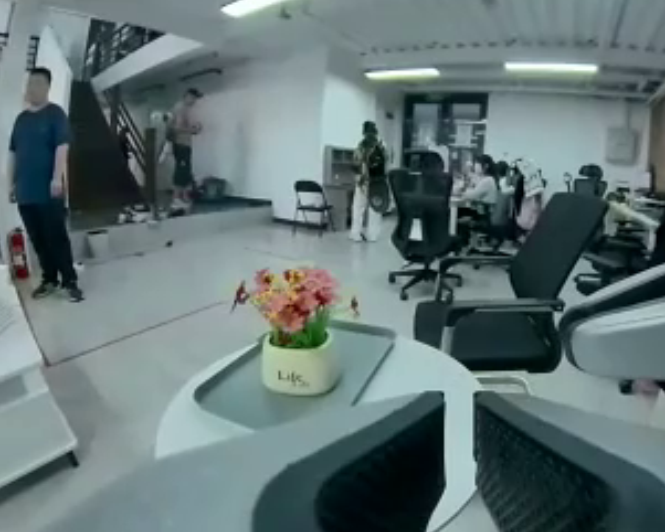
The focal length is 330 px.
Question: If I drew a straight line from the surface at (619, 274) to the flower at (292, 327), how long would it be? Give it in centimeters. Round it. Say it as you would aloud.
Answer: One hundred seventy-nine centimetres.

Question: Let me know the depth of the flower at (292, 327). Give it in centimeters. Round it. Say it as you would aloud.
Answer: Forty-eight centimetres.

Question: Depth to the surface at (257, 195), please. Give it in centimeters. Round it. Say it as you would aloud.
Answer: Five hundred eighty-six centimetres.

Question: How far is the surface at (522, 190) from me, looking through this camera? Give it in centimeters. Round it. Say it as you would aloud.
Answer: Two hundred eighty-six centimetres.

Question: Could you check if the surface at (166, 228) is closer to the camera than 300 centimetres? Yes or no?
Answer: No.

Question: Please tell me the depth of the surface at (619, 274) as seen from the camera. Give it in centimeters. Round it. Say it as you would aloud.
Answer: One hundred thirty-five centimetres.

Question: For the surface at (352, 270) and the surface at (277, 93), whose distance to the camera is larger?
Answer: The surface at (277, 93).

